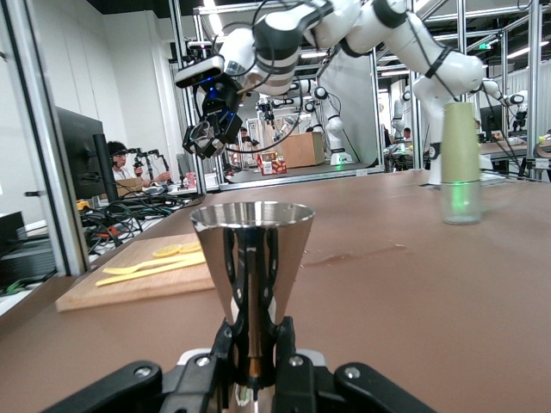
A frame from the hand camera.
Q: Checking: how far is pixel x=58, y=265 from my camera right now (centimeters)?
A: 58.6 cm
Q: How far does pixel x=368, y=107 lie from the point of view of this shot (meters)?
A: 2.514 m
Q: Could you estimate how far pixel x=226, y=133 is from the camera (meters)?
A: 0.703 m
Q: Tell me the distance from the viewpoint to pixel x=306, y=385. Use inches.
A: 4.0 in
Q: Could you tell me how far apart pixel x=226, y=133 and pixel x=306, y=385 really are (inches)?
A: 25.6 in
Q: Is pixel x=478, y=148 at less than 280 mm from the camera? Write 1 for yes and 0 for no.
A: 0
